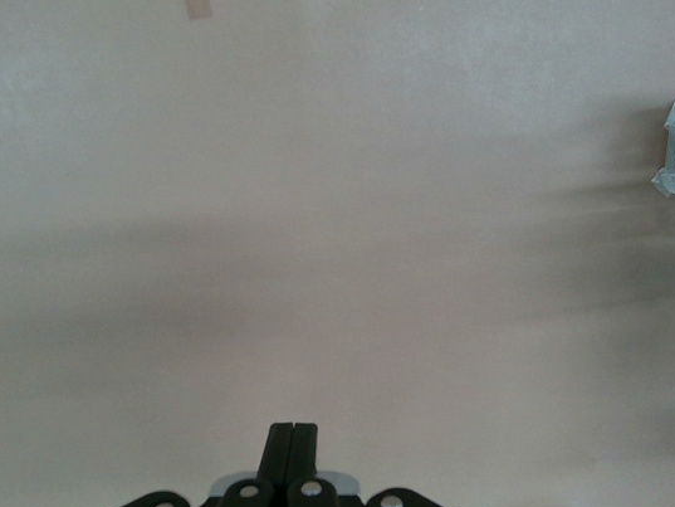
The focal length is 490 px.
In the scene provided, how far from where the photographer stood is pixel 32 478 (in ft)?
1.964

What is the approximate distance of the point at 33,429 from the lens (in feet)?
1.906

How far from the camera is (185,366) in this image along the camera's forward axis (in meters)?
0.570

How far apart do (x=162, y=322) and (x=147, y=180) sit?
163 millimetres

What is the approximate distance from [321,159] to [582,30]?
0.292 metres

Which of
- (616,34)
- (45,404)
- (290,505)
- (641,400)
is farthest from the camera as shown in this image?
(641,400)

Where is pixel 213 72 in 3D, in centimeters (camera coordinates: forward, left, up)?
(48.9, 12.5, 18.2)

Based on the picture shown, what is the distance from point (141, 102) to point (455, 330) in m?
0.426

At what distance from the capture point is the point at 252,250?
0.538m

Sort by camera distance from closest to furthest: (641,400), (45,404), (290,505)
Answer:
(290,505) → (45,404) → (641,400)

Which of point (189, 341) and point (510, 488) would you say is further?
point (510, 488)

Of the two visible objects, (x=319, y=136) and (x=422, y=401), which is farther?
(x=422, y=401)

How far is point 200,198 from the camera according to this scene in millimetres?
520

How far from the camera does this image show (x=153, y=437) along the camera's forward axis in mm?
592

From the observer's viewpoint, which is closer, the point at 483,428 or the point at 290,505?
the point at 290,505

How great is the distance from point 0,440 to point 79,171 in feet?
1.179

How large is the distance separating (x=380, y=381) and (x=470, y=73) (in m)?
0.359

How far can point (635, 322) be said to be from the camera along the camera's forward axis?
585 mm

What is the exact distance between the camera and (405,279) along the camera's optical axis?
55.6 centimetres

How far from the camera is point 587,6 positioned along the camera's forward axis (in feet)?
1.620

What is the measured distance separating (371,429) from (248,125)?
39.1cm

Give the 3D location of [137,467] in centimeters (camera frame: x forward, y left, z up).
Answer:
(60.2, 25.4, -27.2)

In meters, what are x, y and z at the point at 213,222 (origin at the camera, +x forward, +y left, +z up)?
(0.528, 0.136, 0.034)
